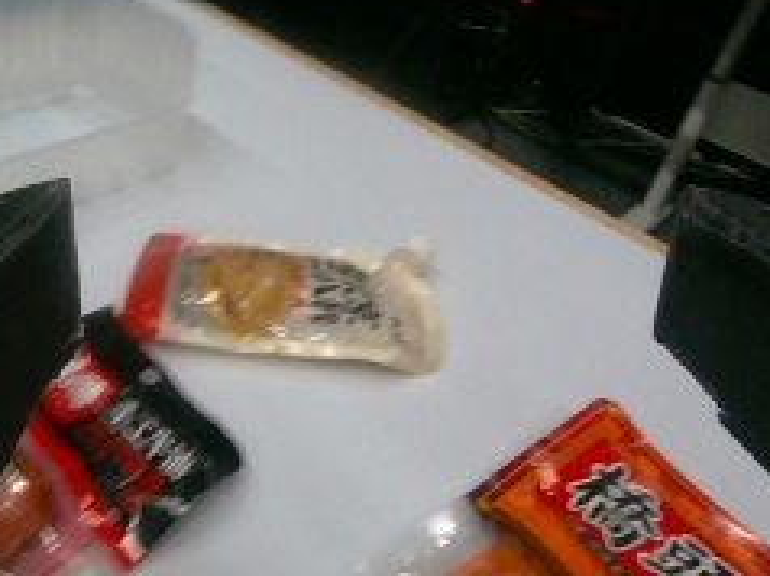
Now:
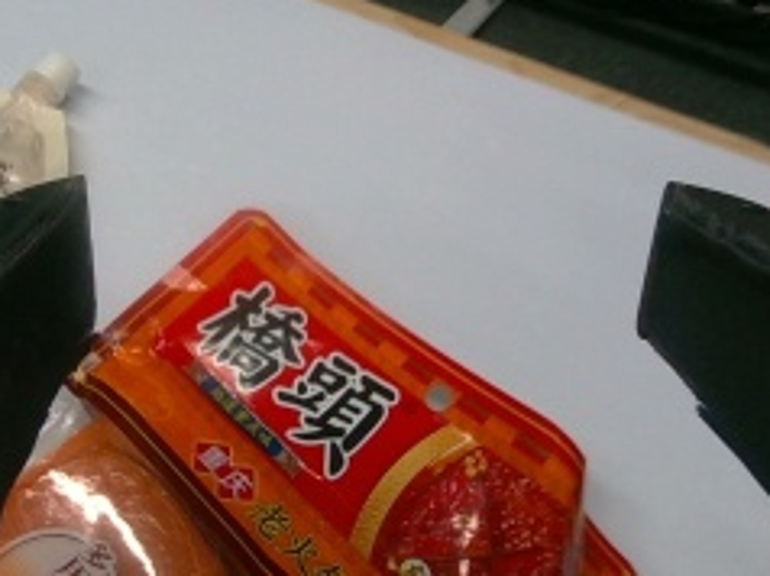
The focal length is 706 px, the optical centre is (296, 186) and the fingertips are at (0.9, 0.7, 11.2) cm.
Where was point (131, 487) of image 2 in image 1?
out of view
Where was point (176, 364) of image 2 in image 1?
[557, 513]
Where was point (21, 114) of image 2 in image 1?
[396, 280]
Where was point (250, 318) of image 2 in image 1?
[610, 489]
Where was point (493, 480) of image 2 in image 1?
out of view
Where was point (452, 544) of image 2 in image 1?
out of view
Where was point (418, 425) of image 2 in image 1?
out of view
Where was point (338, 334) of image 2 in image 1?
[687, 520]
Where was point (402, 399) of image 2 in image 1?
out of view
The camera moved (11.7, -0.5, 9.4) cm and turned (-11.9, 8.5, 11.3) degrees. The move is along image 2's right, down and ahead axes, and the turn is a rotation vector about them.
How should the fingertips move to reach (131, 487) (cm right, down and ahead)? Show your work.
Match in image 1: out of view, so can't triangulate
Depth ≈ 18.9 cm
Right of the camera = (x − centre x) × depth / focal length = (131 − 296) × 18.9 / 706 = -4.4 cm
Down from the camera = (y − centre y) × depth / focal length = (487 − 186) × 18.9 / 706 = 8.1 cm
Offset = (right, down, depth) − fingertips = (-4.4, 8.1, 18.9) − (0.9, 0.7, 11.2) = (-5.3, 7.4, 7.7) cm
Between the fingers? no
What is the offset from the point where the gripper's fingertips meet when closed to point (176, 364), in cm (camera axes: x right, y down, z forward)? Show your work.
Match in image 1: (557, 513)
Lens distortion: small
With the camera's turn undone = (557, 513) rotated by (11.9, -8.5, -11.3) degrees = (470, 298)
Disparity in x = 470 − 176 = 294 px
Pixels from centre = 470 − 296 = 174 px
Depth = (focal length × move right − pixels from centre × move ahead) / disparity = (706 × 11.7 − 174 × 9.4) / 294 = (8260.2 − 1635.6) / 294 = 6624.6 / 294 = 22.5 cm
Right of the camera = (x − centre x) × depth / focal length = (176 − 296) × 22.5 / 706 = -3.8 cm
Down from the camera = (y − centre y) × depth / focal length = (364 − 186) × 22.5 / 706 = 5.7 cm
Offset = (right, down, depth) − fingertips = (-3.8, 5.7, 22.5) − (0.9, 0.7, 11.2) = (-4.7, 5.0, 11.3) cm
Between the fingers? no
